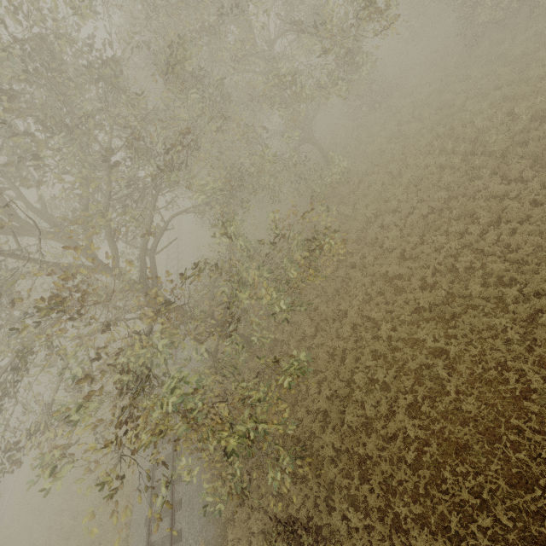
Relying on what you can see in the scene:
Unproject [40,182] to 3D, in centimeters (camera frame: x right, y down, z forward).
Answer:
(-677, -265, 795)

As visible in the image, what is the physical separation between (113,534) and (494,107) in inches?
1134

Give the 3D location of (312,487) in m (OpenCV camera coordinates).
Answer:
(1.47, 7.95, 10.12)

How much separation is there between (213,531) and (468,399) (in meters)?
11.0

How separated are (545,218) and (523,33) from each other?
12378 mm

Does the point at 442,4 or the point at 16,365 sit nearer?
the point at 16,365

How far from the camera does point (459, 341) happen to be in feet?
31.2

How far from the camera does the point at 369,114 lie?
1955 cm

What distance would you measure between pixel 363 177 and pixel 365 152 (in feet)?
8.10

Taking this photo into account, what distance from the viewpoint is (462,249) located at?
36.6 ft

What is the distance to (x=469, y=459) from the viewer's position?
8.05 metres

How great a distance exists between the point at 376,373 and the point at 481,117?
537 inches

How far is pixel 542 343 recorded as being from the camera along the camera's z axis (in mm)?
8352

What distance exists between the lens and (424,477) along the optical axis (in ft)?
27.7

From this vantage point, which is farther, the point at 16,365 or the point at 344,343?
the point at 344,343

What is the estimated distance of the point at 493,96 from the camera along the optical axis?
1327cm

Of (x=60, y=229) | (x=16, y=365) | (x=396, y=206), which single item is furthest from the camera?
(x=396, y=206)

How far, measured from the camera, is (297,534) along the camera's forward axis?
9.00 m

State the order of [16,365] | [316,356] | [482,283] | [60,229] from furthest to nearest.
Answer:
[316,356] → [482,283] → [60,229] → [16,365]

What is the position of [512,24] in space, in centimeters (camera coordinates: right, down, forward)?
(1366, -1419, 1558)

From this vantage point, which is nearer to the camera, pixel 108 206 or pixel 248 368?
pixel 108 206

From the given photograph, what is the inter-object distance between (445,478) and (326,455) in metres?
3.68

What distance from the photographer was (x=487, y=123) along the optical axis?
41.7ft
